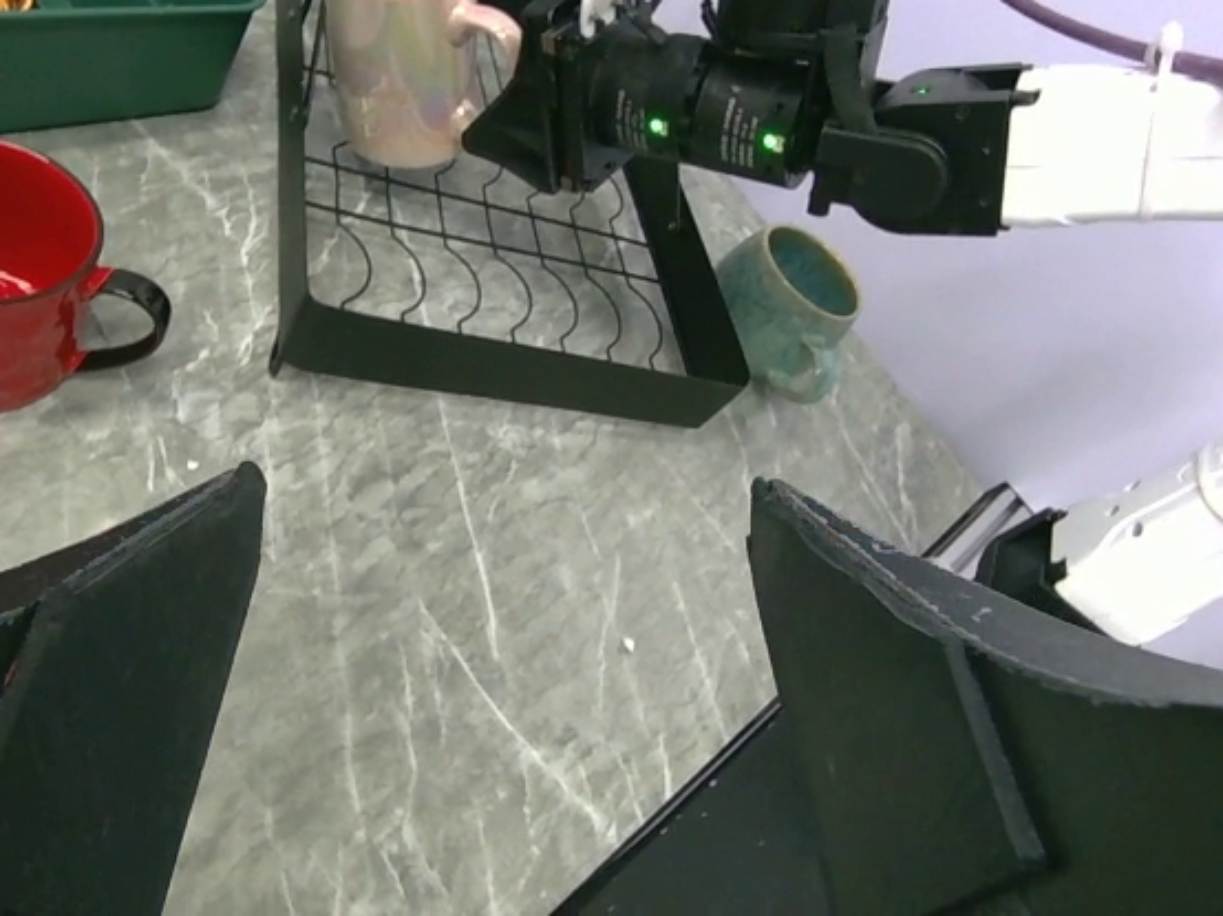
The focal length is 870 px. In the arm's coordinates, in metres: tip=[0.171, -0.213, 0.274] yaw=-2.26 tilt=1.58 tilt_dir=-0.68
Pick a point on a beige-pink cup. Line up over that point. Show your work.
Beige-pink cup: pixel (405, 16)
Where the gripper would land: (182, 826)
Error right in the picture: about -0.015 m (as if seen from straight overhead; perspective puts the point's pixel right of the landing spot)
Error up in the picture: about 0.364 m
Picture right, in the arm's axes = (cos(yaw), sin(yaw)) = (cos(-2.26), sin(-2.26)) = (-0.636, -0.772)
Picture up, in the arm's axes = (-sin(yaw), cos(yaw)) = (0.772, -0.636)
Move = error right * picture right + error up * picture up = -0.015 * (-0.636, -0.772) + 0.364 * (0.772, -0.636) = (0.291, -0.220) m
Target = tip + move = (0.171, -0.213) + (0.291, -0.220) = (0.462, -0.433) m
Length of the move = sqrt(0.291^2 + (-0.220)^2) = 0.365 m
Lined up before the move (within 0.02 m)? 0.365 >= 0.02, so no
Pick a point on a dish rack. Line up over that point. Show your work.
Dish rack: pixel (455, 281)
Where the gripper would land: (182, 826)
Error right in the picture: about 0.080 m
Error up in the picture: about 0.335 m
Picture right, in the arm's axes = (cos(yaw), sin(yaw)) = (cos(-2.26), sin(-2.26)) = (-0.636, -0.772)
Picture up, in the arm's axes = (-sin(yaw), cos(yaw)) = (0.772, -0.636)
Move = error right * picture right + error up * picture up = 0.080 * (-0.636, -0.772) + 0.335 * (0.772, -0.636) = (0.208, -0.275) m
Target = tip + move = (0.171, -0.213) + (0.208, -0.275) = (0.379, -0.488) m
Length of the move = sqrt(0.208^2 + (-0.275)^2) = 0.345 m
Lined up before the move (within 0.02 m)? 0.345 >= 0.02, so no
